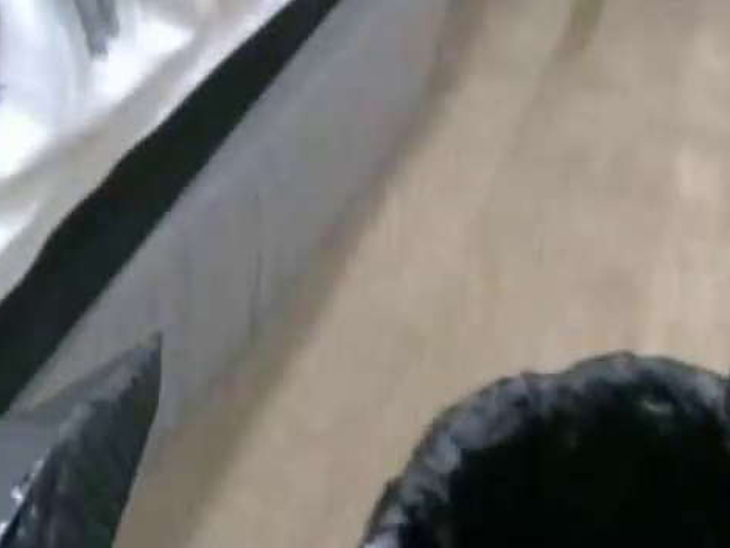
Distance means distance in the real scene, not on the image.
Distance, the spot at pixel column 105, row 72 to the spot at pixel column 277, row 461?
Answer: 350 mm
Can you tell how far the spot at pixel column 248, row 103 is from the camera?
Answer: 672 mm
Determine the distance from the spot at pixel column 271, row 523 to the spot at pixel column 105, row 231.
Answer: 240 mm
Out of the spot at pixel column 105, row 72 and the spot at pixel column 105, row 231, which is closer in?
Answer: The spot at pixel column 105, row 72
